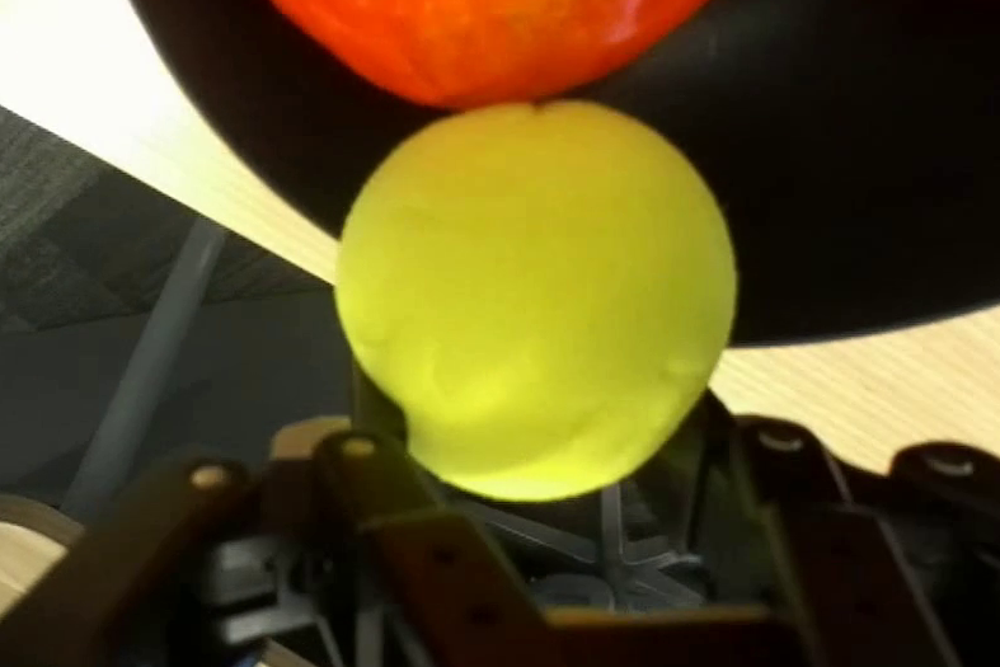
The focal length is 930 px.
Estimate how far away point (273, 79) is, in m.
0.159
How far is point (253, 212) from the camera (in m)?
0.252
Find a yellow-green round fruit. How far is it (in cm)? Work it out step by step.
Pixel: (535, 272)
Edge pixels: (379, 385), (710, 195)
Apparent span = √((710 - 379)² + (385 - 195)²) = 382 px
Actual span ≈ 5.7 cm
Distance from the camera = focal length × actual span / apparent span = 930 × 5.7 / 382 = 13.9 cm
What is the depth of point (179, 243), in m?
1.482
